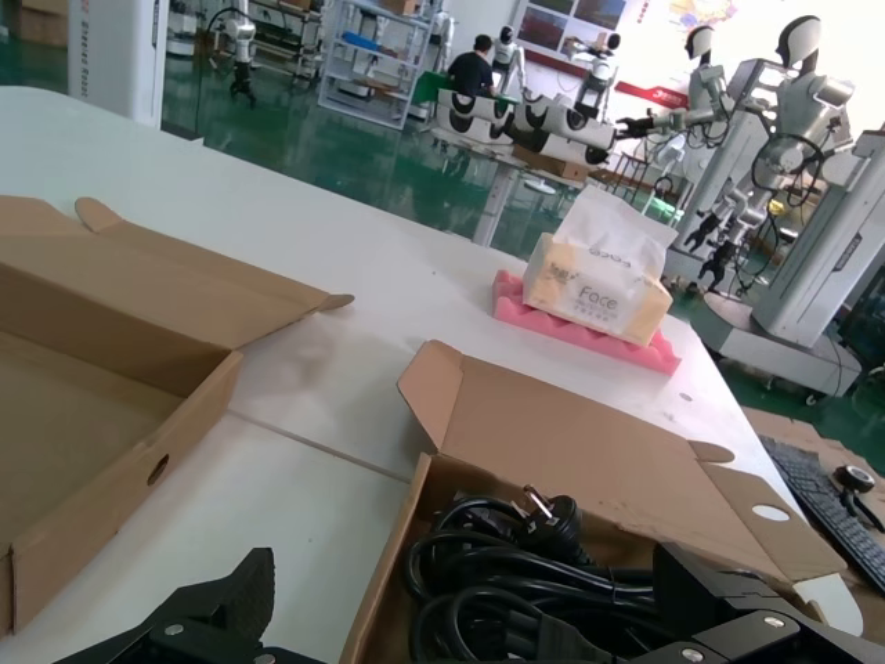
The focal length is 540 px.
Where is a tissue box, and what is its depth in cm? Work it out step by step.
Position in the image: (573, 282)
Edges: (529, 265), (666, 314)
Apparent size = sqrt((666 - 529)**2 + (314 - 265)**2) = 145 px
Physical size ~ 16.9 cm
Distance = focal length * physical size / apparent size = 540 * 16.9 / 145 = 62.9 cm
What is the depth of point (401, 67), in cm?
506.7
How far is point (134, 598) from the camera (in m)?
0.268
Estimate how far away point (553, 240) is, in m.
0.620
